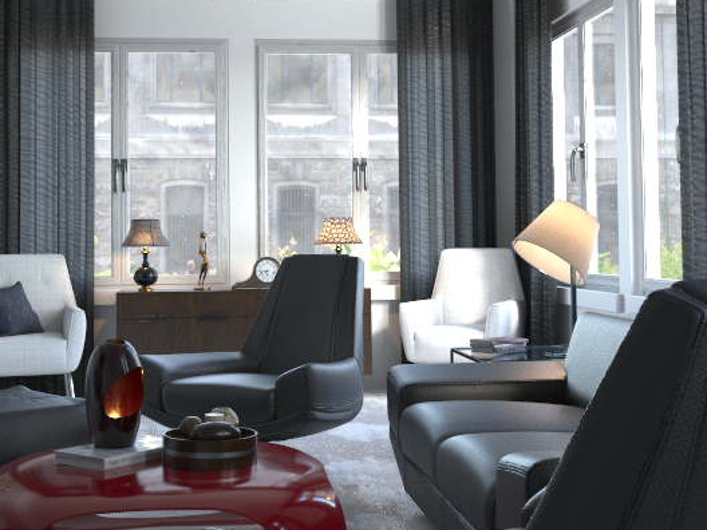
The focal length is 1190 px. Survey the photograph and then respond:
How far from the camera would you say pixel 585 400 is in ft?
12.3

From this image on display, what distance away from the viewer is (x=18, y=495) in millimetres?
2815

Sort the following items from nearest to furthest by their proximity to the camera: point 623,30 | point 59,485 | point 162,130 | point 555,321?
point 59,485 < point 623,30 < point 555,321 < point 162,130

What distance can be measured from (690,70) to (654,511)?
3.42m

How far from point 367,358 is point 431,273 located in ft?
2.32

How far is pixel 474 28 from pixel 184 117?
1816mm

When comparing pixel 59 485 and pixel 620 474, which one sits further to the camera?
pixel 59 485

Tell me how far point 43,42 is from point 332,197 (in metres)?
1.90

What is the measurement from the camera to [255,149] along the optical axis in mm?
7032

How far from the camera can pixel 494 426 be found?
11.0 ft

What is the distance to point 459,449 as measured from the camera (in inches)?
119

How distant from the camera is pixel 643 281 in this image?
5.39 m

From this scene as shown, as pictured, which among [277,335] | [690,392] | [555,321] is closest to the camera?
[690,392]

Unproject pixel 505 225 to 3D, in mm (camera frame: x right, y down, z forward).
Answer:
(925, -242, 7222)

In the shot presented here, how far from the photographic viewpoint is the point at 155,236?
654 cm

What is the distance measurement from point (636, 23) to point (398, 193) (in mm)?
2166

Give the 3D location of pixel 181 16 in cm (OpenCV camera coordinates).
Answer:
(-102, -147, 696)

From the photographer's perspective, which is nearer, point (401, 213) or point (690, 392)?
point (690, 392)

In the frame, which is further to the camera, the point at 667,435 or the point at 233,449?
the point at 233,449

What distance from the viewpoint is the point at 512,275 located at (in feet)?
22.2

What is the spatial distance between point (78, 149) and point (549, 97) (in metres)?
2.68

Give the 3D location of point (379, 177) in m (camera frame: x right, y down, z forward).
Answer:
(0.16, -0.53, 7.14)

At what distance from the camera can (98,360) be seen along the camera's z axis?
10.2ft
